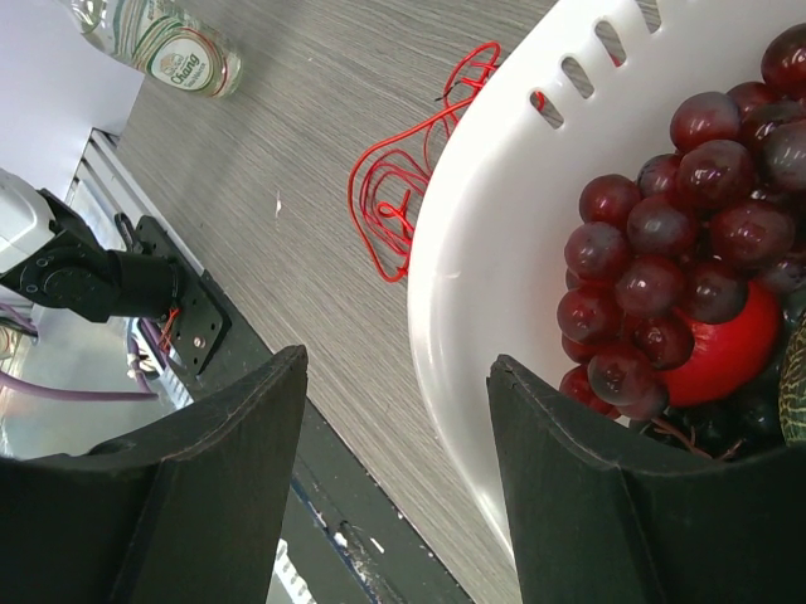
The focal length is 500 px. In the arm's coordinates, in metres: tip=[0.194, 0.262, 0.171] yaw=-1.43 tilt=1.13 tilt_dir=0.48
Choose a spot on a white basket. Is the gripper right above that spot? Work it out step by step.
White basket: pixel (499, 214)
Spot straight below the gripper: (411, 361)
Gap right in the image: about 0.027 m
Gap up in the image: about 0.047 m
Image right, in the arm's axes = (cos(yaw), sin(yaw)) = (cos(-1.43), sin(-1.43)) = (0.140, -0.990)
Image up, in the arm's axes = (-sin(yaw), cos(yaw)) = (0.990, 0.140)
Move = gap right * image right + gap up * image up = 0.027 * (0.140, -0.990) + 0.047 * (0.990, 0.140) = (0.050, -0.020) m
New position = tip + move = (0.194, 0.262) + (0.050, -0.020) = (0.244, 0.242) m
Distance to move = sqrt(0.050^2 + (-0.020)^2) = 0.054 m
Lined up (within 0.02 m)? 0.054 >= 0.02, so no
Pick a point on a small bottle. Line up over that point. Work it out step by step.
Small bottle: pixel (153, 37)
Spot straight below the gripper: (411, 361)
Gap right in the image: about -0.288 m
Gap up in the image: about 0.268 m
Image right, in the arm's axes = (cos(yaw), sin(yaw)) = (cos(-1.43), sin(-1.43)) = (0.140, -0.990)
Image up, in the arm's axes = (-sin(yaw), cos(yaw)) = (0.990, 0.140)
Move = gap right * image right + gap up * image up = -0.288 * (0.140, -0.990) + 0.268 * (0.990, 0.140) = (0.225, 0.323) m
New position = tip + move = (0.194, 0.262) + (0.225, 0.323) = (0.419, 0.585) m
Distance to move = sqrt(0.225^2 + 0.323^2) = 0.394 m
Lined up before moving (within 0.02 m)? 0.394 >= 0.02, so no
